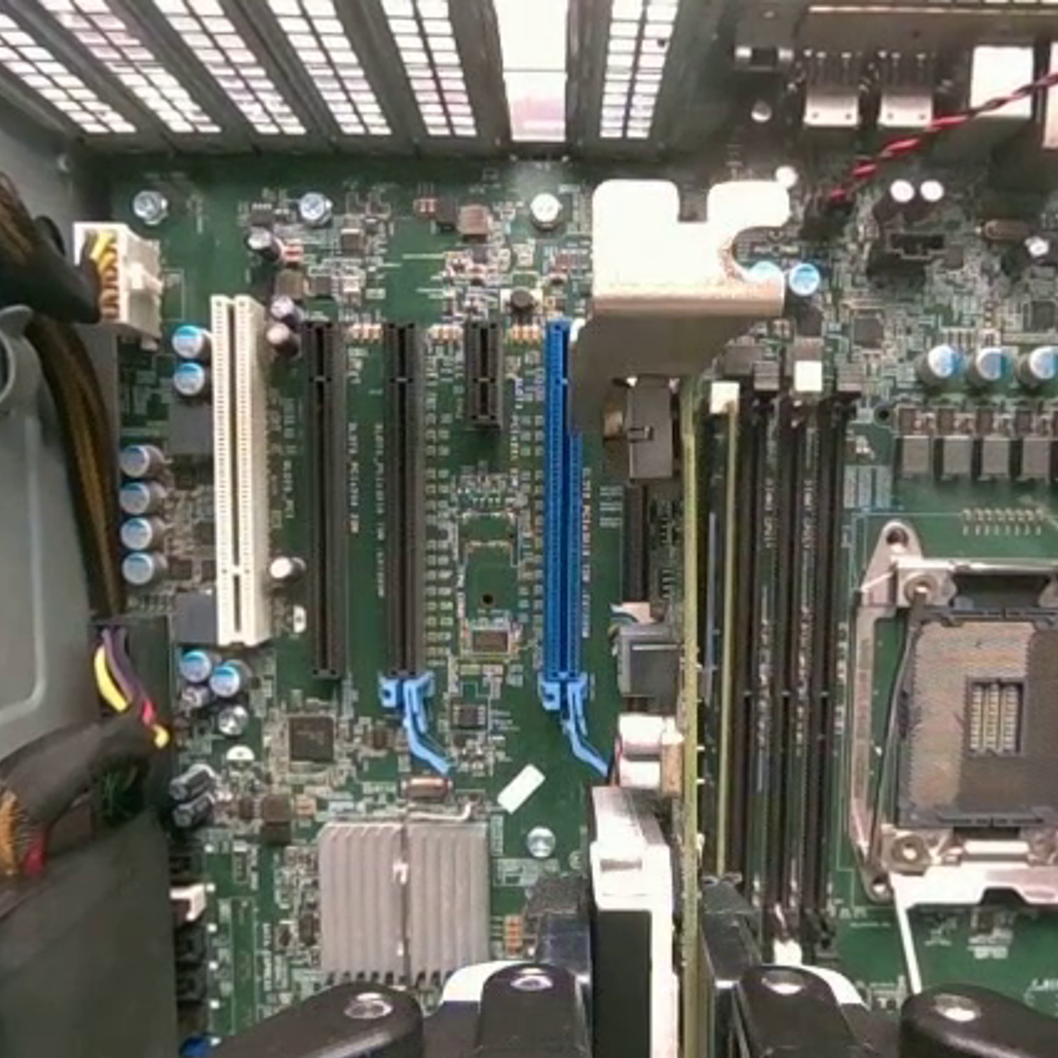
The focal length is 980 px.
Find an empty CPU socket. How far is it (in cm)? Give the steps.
Position in the image: (999, 723)
Endpoints: (988, 889), (998, 560)
Size in the image = sqrt((998 - 988)^2 + (889 - 560)^2) = 329 px
Real size: about 8.6 cm
Distance = focal length * real size / size in the image = 980 * 8.6 / 329 = 25.6 cm
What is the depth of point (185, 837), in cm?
26.2
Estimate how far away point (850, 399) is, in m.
0.24
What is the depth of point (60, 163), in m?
0.24
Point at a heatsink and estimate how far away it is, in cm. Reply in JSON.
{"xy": [409, 894], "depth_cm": 25.9}
